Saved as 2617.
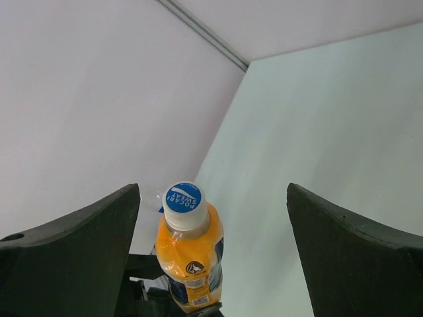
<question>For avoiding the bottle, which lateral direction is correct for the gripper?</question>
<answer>right</answer>
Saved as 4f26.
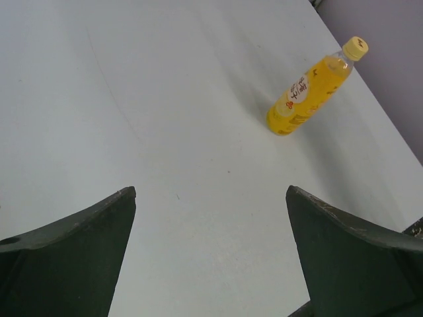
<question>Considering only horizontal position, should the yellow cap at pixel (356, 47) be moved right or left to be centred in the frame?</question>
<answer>left</answer>
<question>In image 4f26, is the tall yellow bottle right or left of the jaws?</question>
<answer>right</answer>
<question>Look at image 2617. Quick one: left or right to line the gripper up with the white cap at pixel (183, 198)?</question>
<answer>left</answer>
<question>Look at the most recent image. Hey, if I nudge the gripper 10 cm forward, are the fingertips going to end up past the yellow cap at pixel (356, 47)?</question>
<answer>No</answer>
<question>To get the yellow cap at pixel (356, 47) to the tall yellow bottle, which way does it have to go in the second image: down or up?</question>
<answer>down</answer>
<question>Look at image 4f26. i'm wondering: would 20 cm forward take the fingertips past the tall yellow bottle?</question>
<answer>No</answer>
